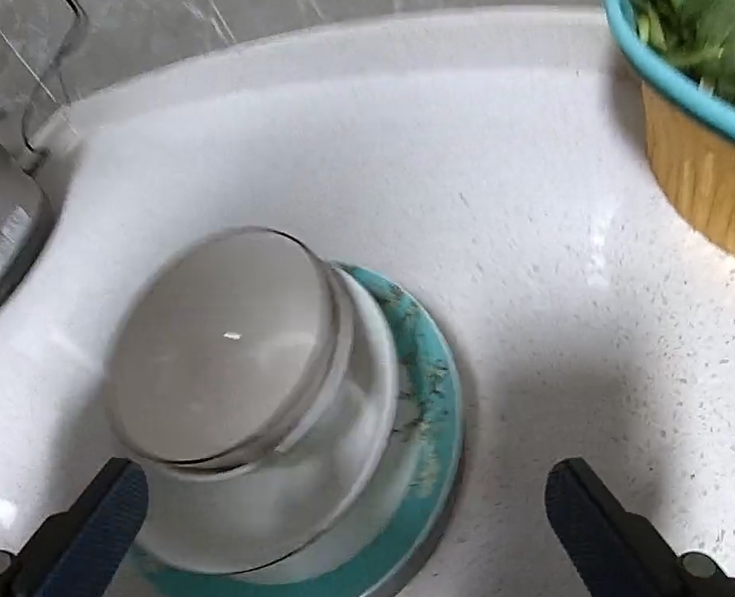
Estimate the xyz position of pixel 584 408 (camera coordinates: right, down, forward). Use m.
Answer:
(0.101, 0.050, 0.204)

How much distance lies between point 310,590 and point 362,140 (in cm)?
31.6

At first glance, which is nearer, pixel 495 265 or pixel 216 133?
pixel 495 265

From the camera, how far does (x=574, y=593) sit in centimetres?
16.0

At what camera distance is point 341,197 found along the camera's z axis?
338mm

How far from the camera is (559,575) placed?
0.167 meters

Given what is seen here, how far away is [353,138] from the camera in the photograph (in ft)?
1.226

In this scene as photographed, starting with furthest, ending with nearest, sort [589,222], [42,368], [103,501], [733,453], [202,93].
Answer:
[202,93]
[42,368]
[589,222]
[733,453]
[103,501]

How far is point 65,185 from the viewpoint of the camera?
54.3 centimetres

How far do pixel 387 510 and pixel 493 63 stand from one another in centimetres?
35.5

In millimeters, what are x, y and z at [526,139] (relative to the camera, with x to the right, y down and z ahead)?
(111, -111, 311)

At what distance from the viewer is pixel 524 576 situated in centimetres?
17.2

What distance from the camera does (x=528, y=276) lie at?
253 millimetres

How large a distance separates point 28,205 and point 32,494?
0.325 meters

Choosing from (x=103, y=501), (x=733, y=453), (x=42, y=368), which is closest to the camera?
(x=103, y=501)

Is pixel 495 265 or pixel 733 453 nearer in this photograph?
pixel 733 453

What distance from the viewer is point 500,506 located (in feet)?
0.629

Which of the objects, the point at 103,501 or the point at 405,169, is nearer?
the point at 103,501

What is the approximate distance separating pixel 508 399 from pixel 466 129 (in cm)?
20.9

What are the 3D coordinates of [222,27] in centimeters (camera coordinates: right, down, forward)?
(-16.1, -31.3, 47.3)

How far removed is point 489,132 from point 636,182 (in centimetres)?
11.2

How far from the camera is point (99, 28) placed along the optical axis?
1.617 feet

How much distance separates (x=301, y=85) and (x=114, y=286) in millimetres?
269
